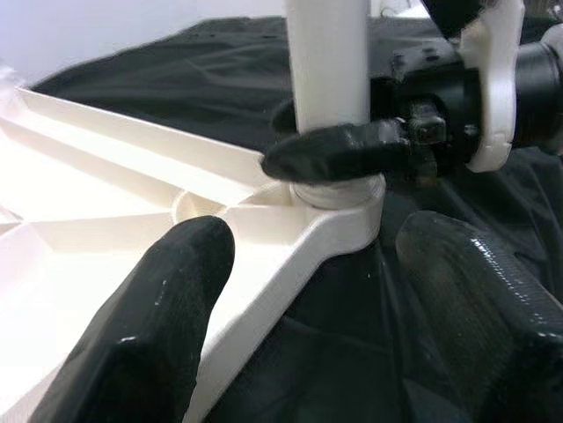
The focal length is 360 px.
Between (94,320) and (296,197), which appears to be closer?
(94,320)

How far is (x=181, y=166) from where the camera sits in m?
0.257

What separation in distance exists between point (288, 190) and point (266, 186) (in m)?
0.015

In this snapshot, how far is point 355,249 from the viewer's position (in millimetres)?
208

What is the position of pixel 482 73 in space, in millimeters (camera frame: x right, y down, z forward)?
(85, -59, 151)

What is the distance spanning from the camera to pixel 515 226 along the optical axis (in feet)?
0.688

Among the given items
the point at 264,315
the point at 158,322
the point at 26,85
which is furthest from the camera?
the point at 26,85

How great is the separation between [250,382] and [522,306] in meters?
0.129

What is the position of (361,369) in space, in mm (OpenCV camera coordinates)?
(35, 70, 158)

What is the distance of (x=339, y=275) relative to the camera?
0.660ft

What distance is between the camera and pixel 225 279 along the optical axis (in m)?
0.094

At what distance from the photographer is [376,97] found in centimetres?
18.3

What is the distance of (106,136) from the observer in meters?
0.312

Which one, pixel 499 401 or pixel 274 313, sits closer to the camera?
pixel 499 401

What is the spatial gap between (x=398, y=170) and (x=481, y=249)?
3.80 inches

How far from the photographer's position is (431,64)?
161 mm

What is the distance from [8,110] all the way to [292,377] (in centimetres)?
44.0

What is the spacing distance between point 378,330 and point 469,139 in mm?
98

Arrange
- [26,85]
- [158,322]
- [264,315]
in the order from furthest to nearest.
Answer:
[26,85] > [264,315] > [158,322]

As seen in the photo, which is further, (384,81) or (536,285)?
(384,81)

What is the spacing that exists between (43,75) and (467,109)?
540mm

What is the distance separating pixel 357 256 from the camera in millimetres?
210

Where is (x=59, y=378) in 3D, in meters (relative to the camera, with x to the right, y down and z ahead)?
(-0.036, 0.027, 0.058)
